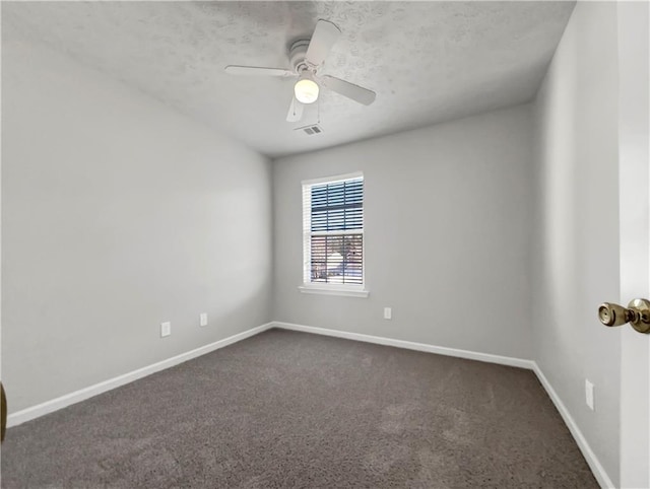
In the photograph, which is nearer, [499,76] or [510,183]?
[499,76]

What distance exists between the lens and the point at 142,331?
2.64 meters

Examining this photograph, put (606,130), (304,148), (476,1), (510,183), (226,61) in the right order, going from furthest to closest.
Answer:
(304,148) → (510,183) → (226,61) → (476,1) → (606,130)

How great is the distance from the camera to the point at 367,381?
252cm

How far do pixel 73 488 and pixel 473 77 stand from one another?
355 centimetres

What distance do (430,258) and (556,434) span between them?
1773mm

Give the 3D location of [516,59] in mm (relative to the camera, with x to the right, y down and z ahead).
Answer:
(1382, -1338, 2184)

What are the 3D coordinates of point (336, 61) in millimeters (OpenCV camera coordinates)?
(85, -1331, 2195)

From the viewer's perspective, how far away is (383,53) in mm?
2111

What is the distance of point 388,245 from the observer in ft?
11.4

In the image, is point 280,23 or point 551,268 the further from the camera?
point 551,268

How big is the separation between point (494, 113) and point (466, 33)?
4.10 feet

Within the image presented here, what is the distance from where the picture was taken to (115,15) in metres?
1.80

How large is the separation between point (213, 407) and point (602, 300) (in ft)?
7.78

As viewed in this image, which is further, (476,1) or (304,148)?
(304,148)

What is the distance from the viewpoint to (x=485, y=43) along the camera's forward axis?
79.4 inches

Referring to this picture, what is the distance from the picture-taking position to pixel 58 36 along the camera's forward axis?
1.97m

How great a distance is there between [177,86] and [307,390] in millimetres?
2718

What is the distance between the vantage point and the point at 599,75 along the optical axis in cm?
146

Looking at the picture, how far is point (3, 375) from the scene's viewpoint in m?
1.87

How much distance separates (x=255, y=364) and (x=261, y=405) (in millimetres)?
779

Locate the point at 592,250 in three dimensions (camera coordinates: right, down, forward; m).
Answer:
(1.36, 0.03, 1.54)

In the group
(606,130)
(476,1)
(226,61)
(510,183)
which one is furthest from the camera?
(510,183)
